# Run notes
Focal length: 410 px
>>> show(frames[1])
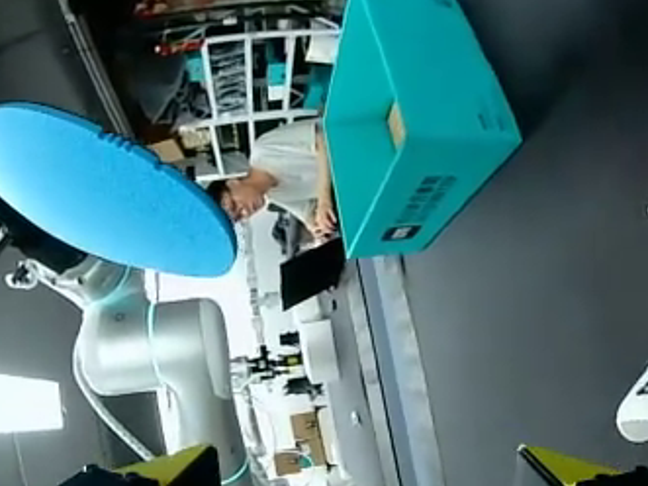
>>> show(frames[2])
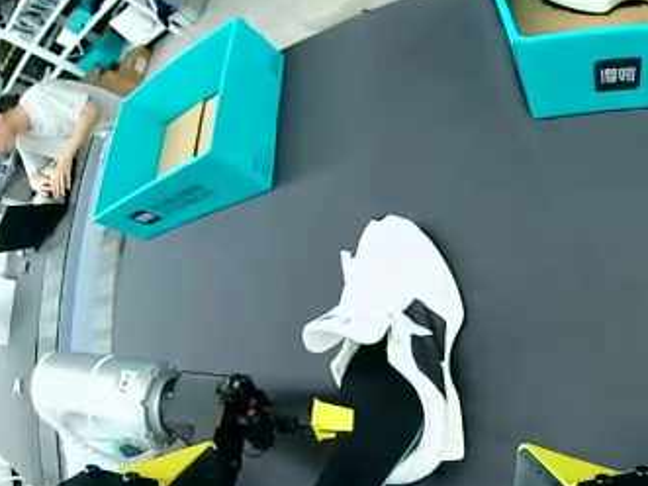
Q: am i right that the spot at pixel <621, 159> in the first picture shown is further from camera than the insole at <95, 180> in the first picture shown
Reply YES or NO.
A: YES
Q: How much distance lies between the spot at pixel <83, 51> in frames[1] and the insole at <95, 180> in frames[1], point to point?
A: Approx. 420.6 cm
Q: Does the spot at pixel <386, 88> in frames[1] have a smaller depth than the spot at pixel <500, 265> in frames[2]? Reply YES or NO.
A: NO
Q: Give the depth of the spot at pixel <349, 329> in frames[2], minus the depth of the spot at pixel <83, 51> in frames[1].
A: -284.3 cm
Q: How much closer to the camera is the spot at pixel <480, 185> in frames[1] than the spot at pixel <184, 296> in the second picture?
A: 20.7 cm
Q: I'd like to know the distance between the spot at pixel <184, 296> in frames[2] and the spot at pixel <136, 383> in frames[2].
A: Approx. 35.0 cm
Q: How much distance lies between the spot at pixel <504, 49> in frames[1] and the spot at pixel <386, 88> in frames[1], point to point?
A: Approx. 33.6 cm
